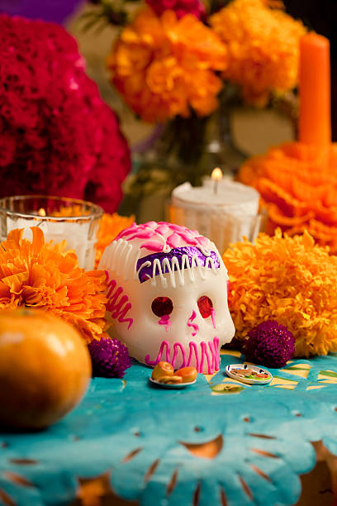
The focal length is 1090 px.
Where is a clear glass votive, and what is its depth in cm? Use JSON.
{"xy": [217, 222], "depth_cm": 63.5}
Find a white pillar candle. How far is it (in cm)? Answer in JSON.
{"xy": [217, 209], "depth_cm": 63.2}
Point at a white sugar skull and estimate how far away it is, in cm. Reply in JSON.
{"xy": [168, 296], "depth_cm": 53.9}
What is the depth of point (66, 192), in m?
0.660
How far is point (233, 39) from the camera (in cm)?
74.3
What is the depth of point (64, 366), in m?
0.458
